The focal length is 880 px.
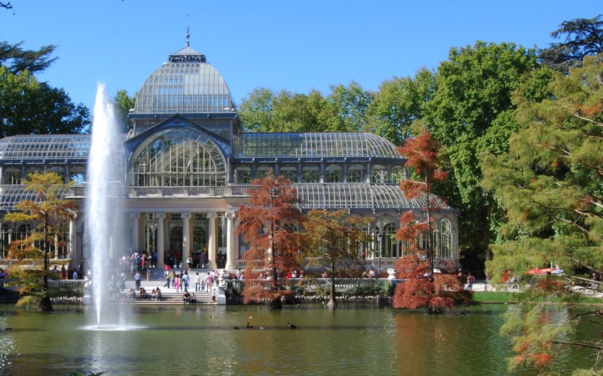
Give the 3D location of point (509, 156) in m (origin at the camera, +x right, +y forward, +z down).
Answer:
(4.29, 18.88, -0.64)

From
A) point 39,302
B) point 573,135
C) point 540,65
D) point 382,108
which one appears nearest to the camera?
point 573,135

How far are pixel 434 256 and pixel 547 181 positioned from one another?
1224 inches

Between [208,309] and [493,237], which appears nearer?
[208,309]

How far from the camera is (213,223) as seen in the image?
178 feet

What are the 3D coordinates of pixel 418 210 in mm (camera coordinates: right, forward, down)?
(6476, 50076, 1286)

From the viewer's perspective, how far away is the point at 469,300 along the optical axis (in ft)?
130

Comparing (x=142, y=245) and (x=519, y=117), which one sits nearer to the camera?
(x=519, y=117)

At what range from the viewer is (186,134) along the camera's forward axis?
55142 mm

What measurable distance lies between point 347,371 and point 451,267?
2470cm

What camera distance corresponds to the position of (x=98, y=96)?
3793 centimetres

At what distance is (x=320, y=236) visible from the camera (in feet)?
137

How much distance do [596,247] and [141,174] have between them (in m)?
41.3

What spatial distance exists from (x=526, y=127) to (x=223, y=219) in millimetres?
37955

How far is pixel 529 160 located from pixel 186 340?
12.0 meters

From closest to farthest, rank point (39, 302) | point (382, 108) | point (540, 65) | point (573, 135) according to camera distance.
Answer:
point (573, 135) < point (39, 302) < point (540, 65) < point (382, 108)

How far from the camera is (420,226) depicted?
39400 millimetres

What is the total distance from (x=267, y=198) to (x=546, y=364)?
864 inches

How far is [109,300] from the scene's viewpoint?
116 feet

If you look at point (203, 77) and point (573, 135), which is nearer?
point (573, 135)

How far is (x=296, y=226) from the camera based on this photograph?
139 ft

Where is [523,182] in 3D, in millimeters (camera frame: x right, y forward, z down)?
(4489, 18537, -104)

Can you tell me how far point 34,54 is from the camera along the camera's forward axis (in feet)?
253
